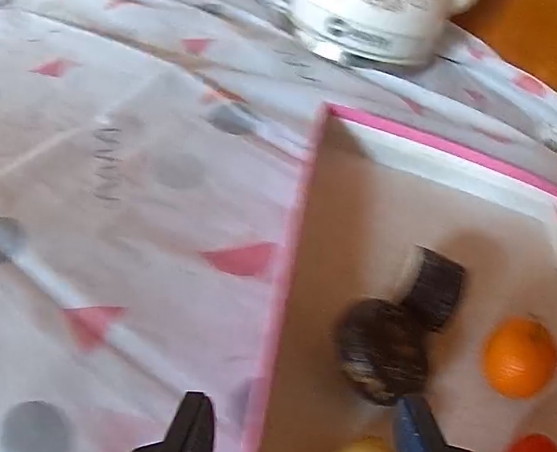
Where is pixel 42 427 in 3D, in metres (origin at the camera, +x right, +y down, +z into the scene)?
(-0.088, 0.072, 0.156)

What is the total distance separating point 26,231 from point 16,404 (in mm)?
88

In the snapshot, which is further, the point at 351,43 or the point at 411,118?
the point at 351,43

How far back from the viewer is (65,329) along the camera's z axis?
0.19 meters

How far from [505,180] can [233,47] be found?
23.1 cm

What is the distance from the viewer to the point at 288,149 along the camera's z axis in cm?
30.5

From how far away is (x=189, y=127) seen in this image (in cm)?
30.0

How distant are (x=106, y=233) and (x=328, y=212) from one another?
117 mm

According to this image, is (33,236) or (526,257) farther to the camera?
(526,257)

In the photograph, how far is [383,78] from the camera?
0.40 m

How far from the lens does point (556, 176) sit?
337 millimetres

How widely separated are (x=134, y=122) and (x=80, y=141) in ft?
0.12

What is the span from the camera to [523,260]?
0.28 metres

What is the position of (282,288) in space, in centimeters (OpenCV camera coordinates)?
(0.2, 2.4, 18.9)

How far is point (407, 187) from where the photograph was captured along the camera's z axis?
30.3 centimetres

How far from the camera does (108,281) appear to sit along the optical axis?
0.21 meters

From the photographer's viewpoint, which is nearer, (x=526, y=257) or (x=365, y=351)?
(x=365, y=351)
